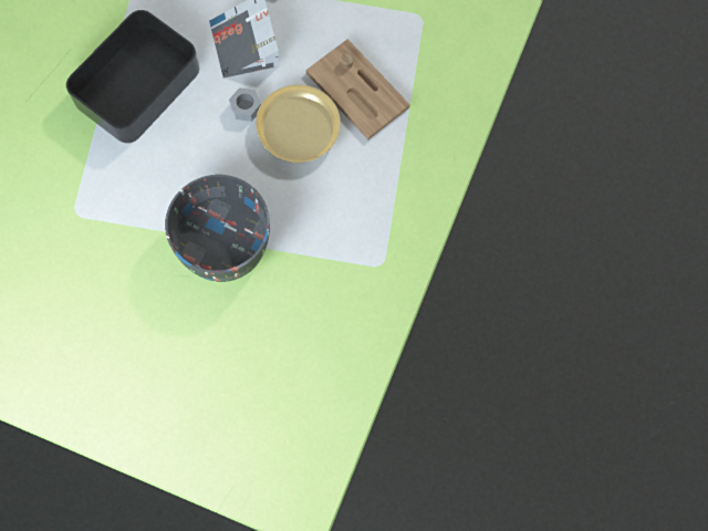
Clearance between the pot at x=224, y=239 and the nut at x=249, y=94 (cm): 9.3
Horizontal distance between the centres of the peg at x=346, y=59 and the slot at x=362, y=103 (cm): 5.4
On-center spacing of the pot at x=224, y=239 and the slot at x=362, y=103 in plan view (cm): 22.6
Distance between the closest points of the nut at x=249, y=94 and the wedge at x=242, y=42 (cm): 2.5
